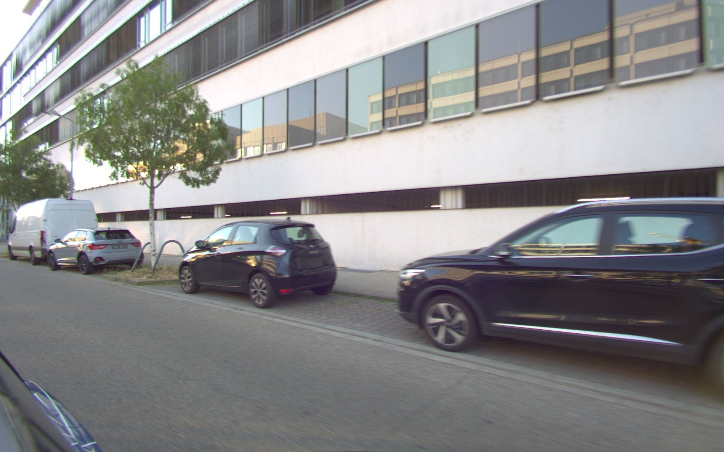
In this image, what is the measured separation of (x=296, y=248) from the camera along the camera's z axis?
6.64 m

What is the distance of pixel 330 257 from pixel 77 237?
33.5 feet

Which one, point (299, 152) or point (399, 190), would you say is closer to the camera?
point (399, 190)

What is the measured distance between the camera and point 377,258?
36.5 ft

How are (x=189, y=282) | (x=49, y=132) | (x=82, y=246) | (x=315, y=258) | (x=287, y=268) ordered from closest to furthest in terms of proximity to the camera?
(x=287, y=268) < (x=315, y=258) < (x=189, y=282) < (x=82, y=246) < (x=49, y=132)

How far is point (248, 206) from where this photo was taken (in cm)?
1683

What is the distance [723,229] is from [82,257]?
14.7 metres

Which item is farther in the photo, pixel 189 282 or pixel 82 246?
pixel 82 246

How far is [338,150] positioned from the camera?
12.1 metres

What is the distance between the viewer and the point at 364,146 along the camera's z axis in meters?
11.5

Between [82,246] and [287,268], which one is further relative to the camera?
[82,246]

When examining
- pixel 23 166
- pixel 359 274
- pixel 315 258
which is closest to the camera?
pixel 315 258

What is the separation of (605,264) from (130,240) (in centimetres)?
1342

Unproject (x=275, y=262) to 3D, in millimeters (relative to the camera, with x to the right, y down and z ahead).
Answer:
(-1383, 630, 6429)

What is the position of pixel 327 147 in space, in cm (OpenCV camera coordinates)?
(-95, -247, 1241)

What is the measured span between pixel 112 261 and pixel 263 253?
8380 mm

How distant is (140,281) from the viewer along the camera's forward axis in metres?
9.74

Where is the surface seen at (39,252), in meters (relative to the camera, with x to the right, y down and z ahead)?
(-12.14, 1.04, 14.39)

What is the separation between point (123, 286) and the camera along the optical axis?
9478 millimetres

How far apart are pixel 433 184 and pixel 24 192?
71.7 feet

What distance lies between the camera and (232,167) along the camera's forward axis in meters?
15.6

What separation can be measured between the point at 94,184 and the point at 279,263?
27241 millimetres

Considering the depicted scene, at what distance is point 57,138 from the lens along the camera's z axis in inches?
1198
